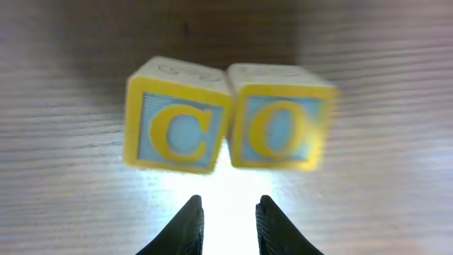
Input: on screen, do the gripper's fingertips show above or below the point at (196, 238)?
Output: Above
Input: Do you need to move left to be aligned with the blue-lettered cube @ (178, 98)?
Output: Yes
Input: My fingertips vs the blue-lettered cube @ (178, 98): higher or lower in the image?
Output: Lower
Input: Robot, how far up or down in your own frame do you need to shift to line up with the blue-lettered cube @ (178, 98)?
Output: Up: 51 mm
